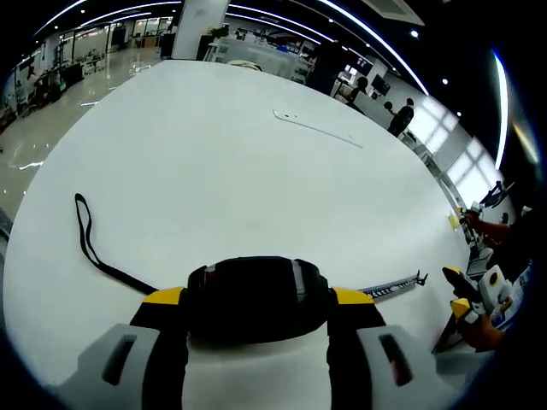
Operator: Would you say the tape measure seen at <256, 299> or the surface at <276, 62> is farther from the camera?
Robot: The surface at <276, 62> is further away.
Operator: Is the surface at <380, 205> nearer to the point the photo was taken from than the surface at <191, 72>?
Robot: Yes.
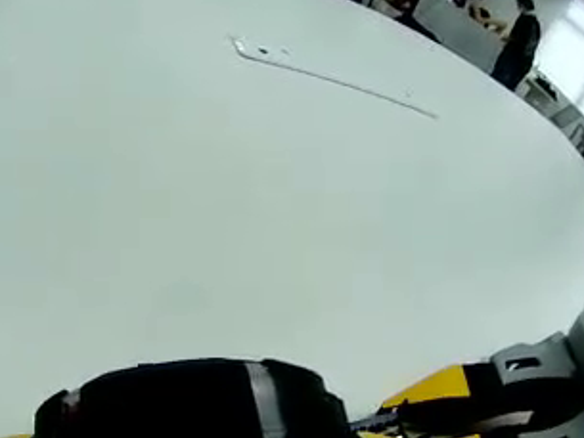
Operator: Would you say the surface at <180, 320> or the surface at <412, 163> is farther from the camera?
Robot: The surface at <412, 163> is further away.
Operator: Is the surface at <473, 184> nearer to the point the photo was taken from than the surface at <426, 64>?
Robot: Yes.
